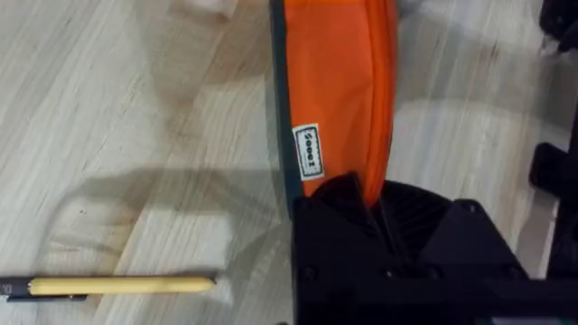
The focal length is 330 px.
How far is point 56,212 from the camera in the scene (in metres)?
0.224

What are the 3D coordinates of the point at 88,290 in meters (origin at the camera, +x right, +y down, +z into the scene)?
(-0.130, 0.081, 0.215)

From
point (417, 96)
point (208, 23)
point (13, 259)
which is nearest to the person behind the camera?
point (13, 259)

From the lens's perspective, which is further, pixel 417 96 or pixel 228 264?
pixel 417 96

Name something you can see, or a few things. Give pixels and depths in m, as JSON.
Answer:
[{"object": "orange fabric", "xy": [339, 81], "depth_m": 0.200}, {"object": "yellowish-tan pen", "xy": [122, 285], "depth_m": 0.220}]

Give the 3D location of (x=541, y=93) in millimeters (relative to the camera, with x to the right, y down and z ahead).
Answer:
(266, -76, 343)

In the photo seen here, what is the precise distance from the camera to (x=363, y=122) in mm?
189

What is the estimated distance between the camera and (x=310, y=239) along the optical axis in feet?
0.457

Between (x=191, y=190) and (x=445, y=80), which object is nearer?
(x=191, y=190)

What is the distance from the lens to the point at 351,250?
13.3 cm

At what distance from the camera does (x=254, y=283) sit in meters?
0.249

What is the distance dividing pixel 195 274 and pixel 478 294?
191mm

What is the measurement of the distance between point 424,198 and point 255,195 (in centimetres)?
13.2

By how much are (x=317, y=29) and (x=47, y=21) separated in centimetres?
19.7

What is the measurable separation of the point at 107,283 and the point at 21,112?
13.3 centimetres

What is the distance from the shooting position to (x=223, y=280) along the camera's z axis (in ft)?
0.799

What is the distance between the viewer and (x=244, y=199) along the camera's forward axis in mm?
255

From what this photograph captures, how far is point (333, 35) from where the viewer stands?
0.202 meters
